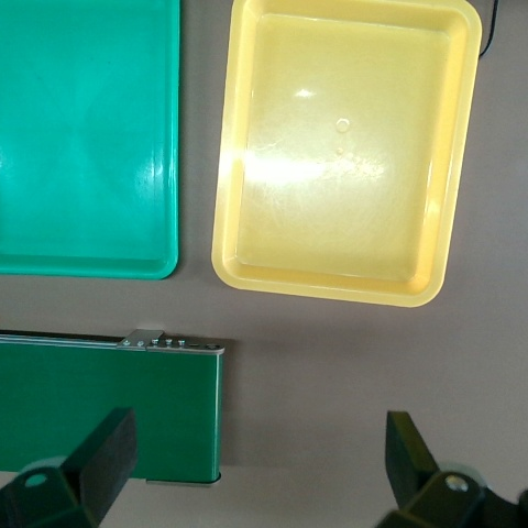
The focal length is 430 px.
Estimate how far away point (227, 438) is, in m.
0.542
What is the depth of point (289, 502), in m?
0.554
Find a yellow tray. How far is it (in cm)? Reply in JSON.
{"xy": [348, 98], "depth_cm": 48.1}
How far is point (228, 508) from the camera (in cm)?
55.6
